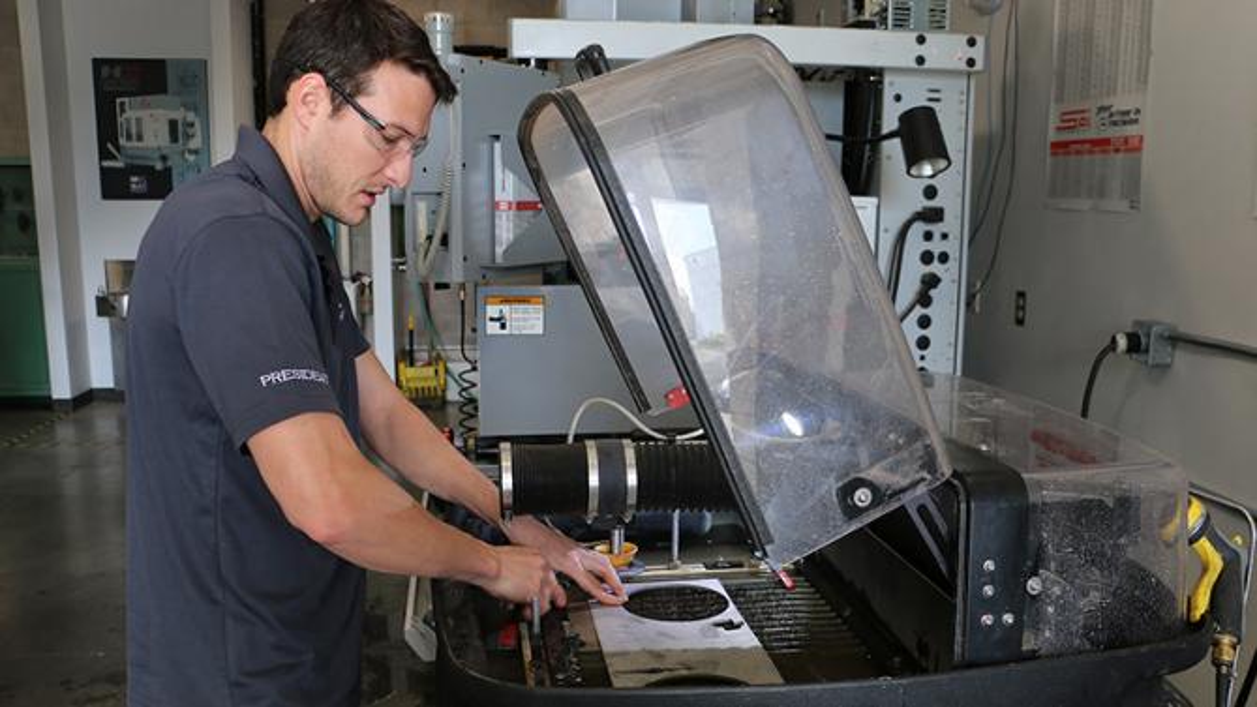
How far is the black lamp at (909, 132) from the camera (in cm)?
196.9
